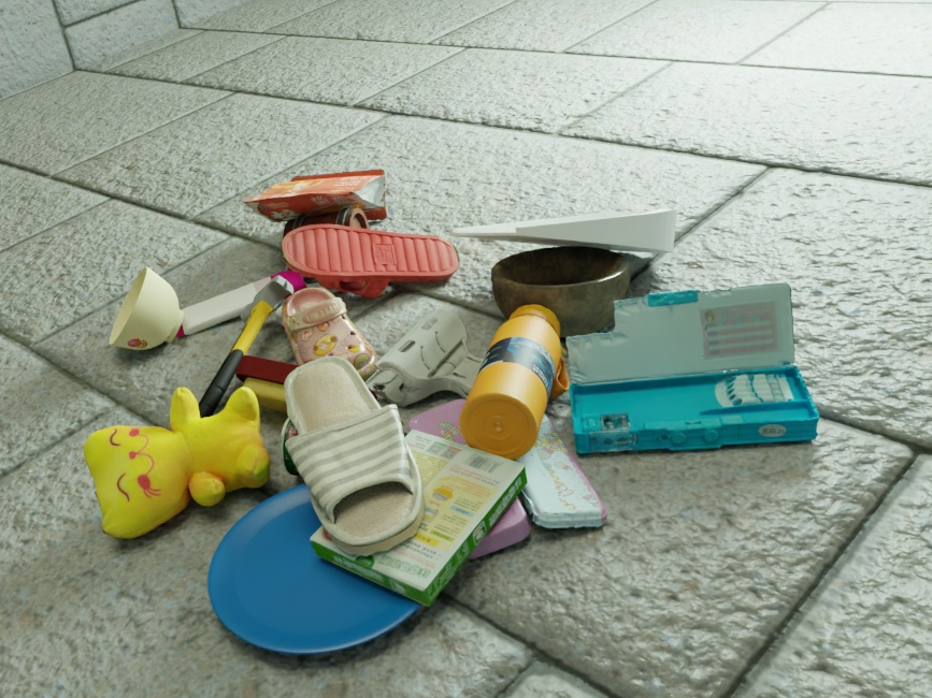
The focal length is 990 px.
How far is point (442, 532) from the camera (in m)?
0.90
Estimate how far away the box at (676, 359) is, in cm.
100.7
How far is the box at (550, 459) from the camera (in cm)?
98.4
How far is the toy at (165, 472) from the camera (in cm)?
105.3
